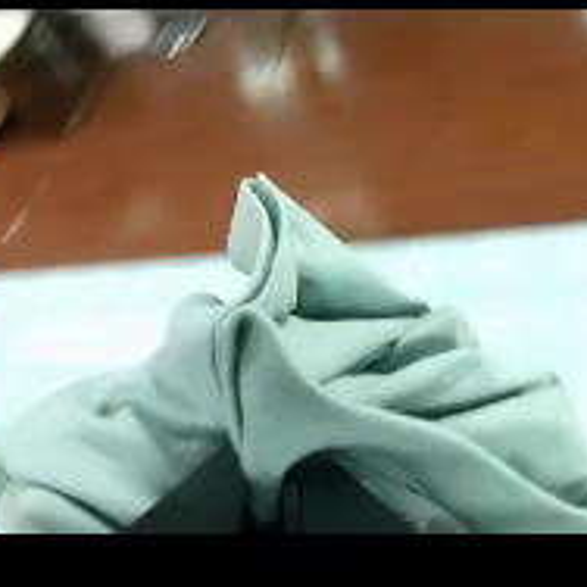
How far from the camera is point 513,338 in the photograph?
624 mm

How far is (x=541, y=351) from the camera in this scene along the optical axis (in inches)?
23.97

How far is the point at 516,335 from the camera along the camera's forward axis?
625 millimetres

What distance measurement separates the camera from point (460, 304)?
2.179ft

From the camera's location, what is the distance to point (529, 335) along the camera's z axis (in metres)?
0.621

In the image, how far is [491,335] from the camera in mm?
633

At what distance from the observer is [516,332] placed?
626 millimetres

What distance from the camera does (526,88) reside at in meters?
0.827
